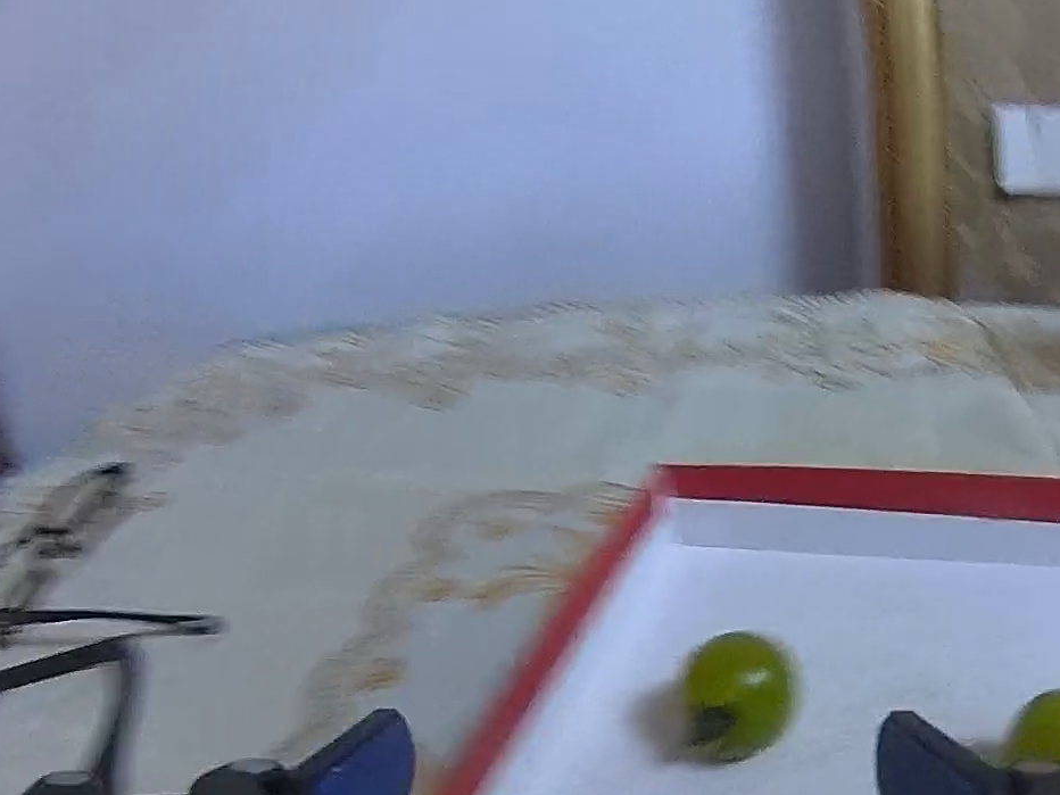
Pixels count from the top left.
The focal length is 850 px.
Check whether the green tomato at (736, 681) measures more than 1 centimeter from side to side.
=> yep
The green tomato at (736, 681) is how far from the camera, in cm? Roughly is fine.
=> 22 centimeters
